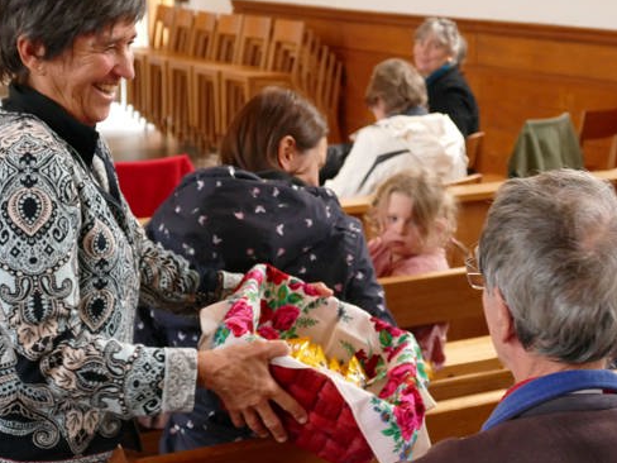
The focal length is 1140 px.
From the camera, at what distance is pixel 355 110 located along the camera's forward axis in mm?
9625

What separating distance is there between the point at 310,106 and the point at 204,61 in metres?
8.13

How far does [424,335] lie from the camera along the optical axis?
313cm

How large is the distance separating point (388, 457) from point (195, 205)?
720 millimetres

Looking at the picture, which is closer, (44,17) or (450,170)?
(44,17)

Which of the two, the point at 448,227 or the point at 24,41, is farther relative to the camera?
the point at 448,227

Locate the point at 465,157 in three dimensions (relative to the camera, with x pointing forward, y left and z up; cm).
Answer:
(528, -73, 34)

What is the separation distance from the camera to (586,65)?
22.9 feet

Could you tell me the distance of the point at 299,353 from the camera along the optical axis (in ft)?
6.06

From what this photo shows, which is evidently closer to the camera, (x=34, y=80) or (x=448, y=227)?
(x=34, y=80)

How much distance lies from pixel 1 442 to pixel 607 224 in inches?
35.1

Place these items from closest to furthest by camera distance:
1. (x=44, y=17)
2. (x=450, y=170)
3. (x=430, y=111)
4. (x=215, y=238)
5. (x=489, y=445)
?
(x=489, y=445), (x=44, y=17), (x=215, y=238), (x=450, y=170), (x=430, y=111)

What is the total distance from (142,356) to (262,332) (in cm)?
36

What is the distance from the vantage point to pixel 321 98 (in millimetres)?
9666

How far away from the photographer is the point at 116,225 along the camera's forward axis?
1.68 metres

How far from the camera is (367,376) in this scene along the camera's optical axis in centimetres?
192

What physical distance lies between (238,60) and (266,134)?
785 centimetres

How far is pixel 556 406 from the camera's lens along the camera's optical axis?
1.25 meters

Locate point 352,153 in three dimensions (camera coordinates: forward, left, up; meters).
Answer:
(4.89, -0.19, 0.33)

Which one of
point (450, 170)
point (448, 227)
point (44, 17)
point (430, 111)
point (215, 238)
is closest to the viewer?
point (44, 17)

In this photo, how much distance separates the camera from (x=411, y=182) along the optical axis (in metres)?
3.22

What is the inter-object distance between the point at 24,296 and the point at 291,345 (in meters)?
0.51

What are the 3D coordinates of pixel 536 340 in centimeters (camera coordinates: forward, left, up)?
(129, -26, -12)
